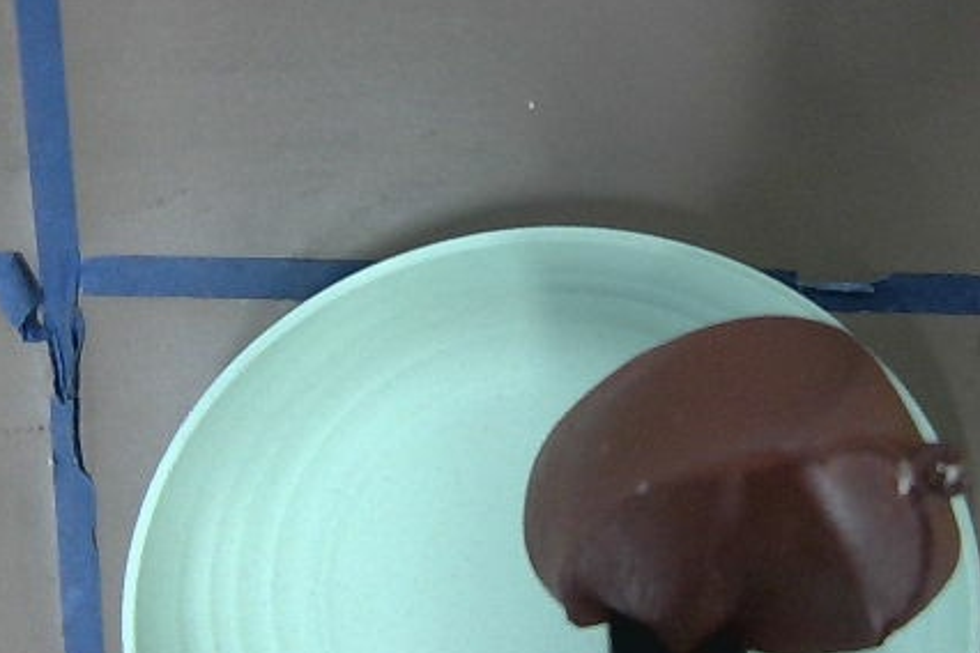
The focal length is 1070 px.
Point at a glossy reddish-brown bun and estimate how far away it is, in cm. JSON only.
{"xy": [746, 488], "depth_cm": 13.2}
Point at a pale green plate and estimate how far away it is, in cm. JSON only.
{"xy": [341, 615], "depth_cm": 27.0}
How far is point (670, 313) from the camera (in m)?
0.251
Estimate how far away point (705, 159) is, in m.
0.254
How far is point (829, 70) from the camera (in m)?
0.250
